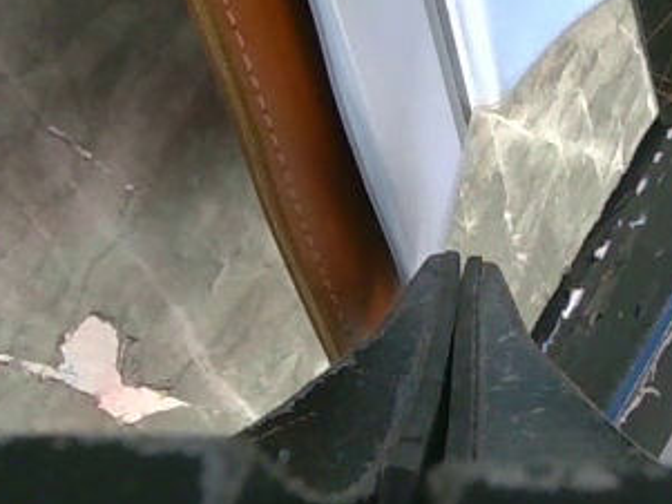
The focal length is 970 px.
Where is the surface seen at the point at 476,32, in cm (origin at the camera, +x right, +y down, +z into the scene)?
(2.8, -4.3, 18.6)

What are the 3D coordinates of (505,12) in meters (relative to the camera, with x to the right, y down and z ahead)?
(0.035, -0.050, 0.195)

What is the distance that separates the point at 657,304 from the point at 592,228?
59 mm

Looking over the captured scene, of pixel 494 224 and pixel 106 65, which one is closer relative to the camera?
pixel 106 65

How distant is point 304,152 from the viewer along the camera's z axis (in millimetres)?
128

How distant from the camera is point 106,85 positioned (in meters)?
0.160

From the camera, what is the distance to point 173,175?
176 millimetres

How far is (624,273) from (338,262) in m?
0.182

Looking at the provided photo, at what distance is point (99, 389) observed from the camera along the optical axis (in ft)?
0.611

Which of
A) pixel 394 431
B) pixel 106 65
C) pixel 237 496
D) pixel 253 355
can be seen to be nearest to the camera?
pixel 237 496

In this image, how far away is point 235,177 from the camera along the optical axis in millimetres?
184

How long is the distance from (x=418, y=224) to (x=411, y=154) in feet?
0.036

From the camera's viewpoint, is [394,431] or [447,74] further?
[447,74]

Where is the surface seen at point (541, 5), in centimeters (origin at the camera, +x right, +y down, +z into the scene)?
(4.6, -5.5, 20.6)

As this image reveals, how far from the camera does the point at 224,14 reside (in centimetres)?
11.1

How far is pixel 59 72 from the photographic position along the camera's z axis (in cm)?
15.4

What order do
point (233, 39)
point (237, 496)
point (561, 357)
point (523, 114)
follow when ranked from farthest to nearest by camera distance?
point (561, 357)
point (523, 114)
point (233, 39)
point (237, 496)

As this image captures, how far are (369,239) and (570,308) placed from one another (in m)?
0.154

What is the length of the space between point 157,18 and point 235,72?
0.050 metres

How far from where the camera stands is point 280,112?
0.399 ft

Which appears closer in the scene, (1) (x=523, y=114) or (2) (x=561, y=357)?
(1) (x=523, y=114)

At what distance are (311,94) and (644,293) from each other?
0.215 metres

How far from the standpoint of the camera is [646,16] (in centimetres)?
24.0
